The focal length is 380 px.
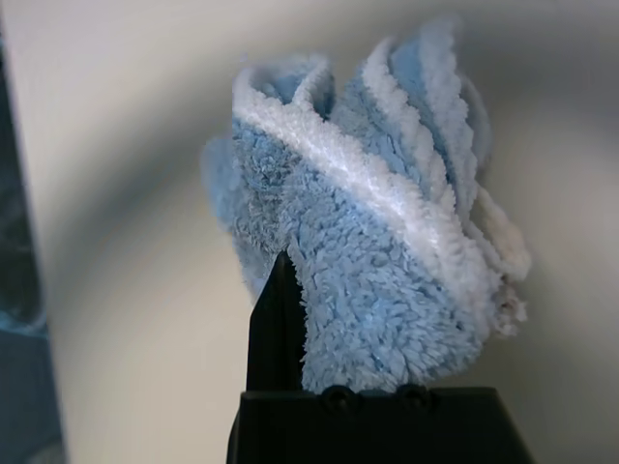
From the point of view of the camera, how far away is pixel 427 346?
0.087 meters

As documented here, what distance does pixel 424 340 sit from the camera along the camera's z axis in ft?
0.288

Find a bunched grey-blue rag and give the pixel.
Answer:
(363, 243)
